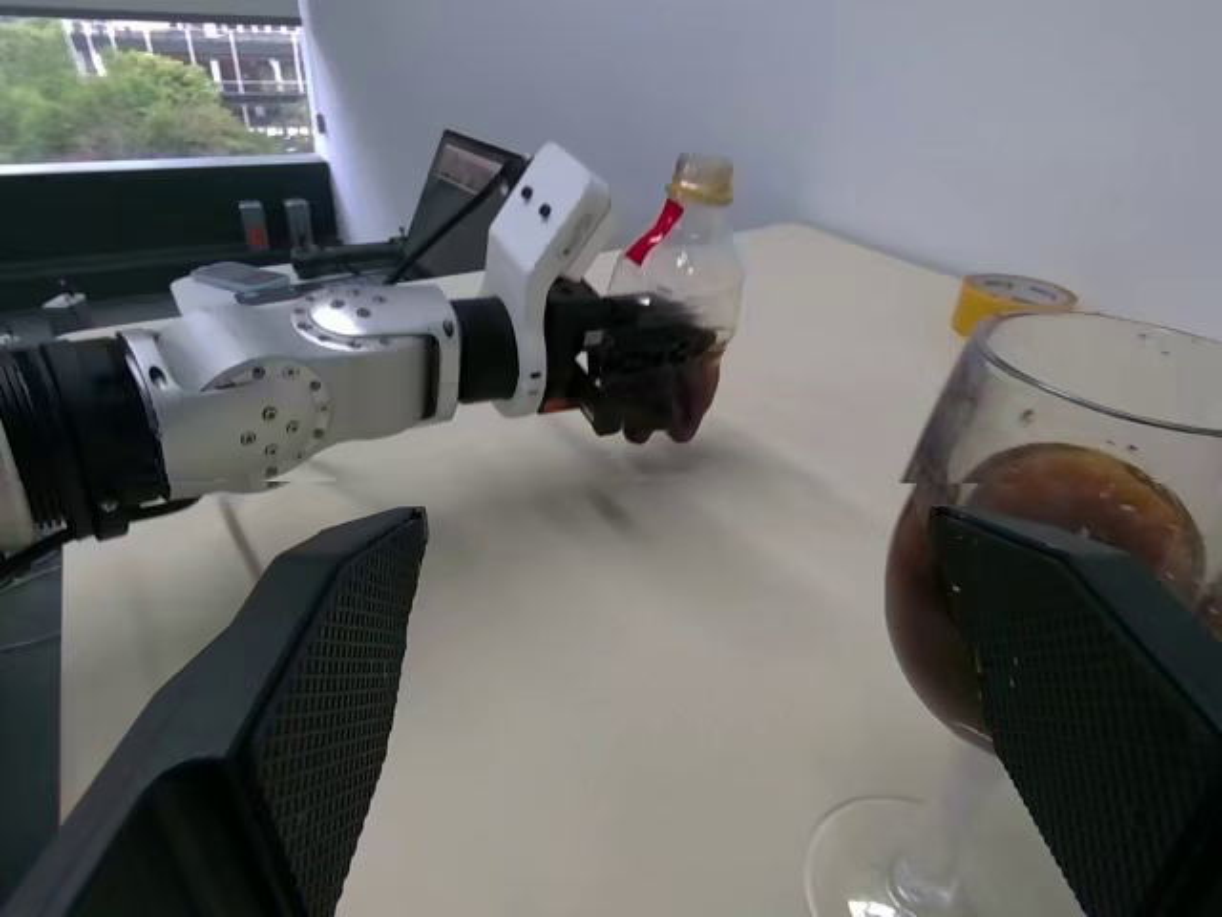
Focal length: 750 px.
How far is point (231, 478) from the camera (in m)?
0.288
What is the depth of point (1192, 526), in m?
0.142
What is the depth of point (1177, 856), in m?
0.061
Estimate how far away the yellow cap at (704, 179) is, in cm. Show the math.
Real size ≈ 2.9 cm
Opposite edges: (672, 176), (732, 182)
Apparent size = √((732 − 672)² + (182 − 176)²) = 60 px
Depth = focal length × real size ÷ apparent size = 750 × 2.9 ÷ 60 = 36.2 cm
